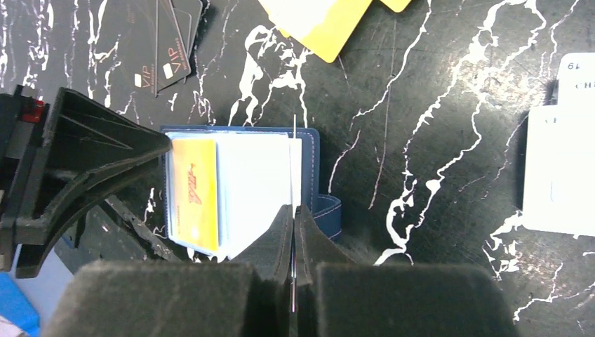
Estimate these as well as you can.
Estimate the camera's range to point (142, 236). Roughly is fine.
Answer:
About 33 cm
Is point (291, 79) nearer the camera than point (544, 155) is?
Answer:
No
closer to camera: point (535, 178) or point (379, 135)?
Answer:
Point (535, 178)
